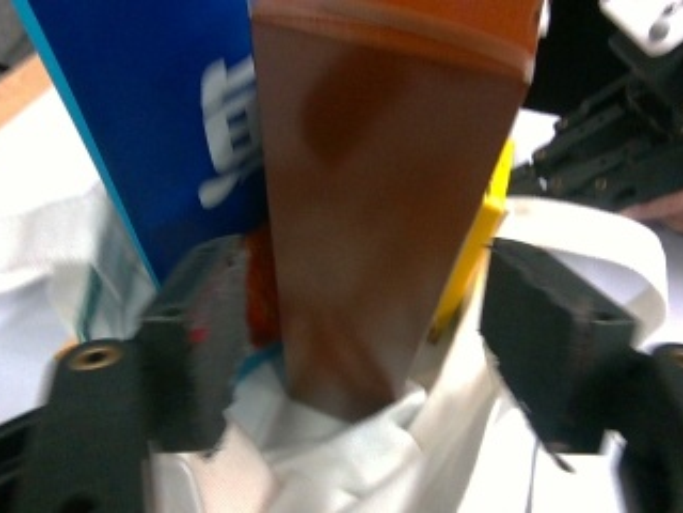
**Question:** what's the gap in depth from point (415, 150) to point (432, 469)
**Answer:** Something like 7.9 centimetres.

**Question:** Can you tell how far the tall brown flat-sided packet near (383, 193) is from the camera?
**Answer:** Close to 10.3 centimetres.

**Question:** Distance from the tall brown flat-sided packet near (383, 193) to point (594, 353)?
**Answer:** Looks like 5.2 centimetres.

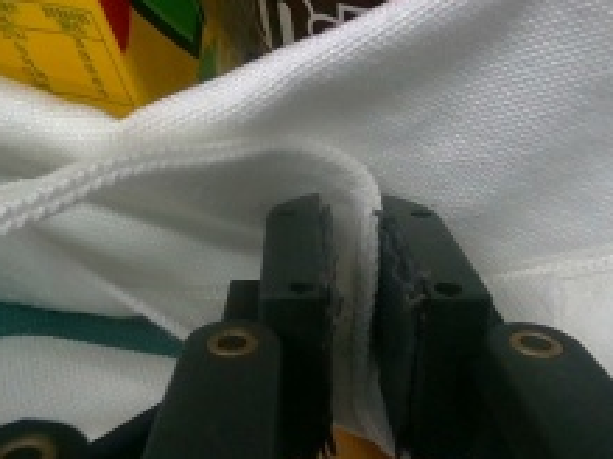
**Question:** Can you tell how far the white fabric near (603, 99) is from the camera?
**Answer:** Close to 9.6 centimetres.

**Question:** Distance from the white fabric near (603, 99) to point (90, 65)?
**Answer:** Looks like 8.2 centimetres.

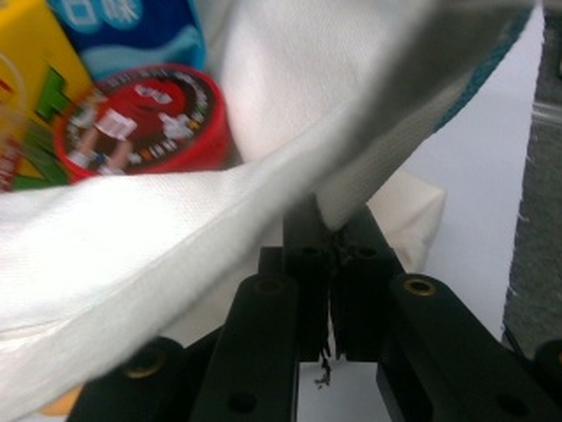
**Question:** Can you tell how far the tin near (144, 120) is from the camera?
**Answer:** Close to 13.9 centimetres.

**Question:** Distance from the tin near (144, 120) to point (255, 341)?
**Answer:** Looks like 10.7 centimetres.

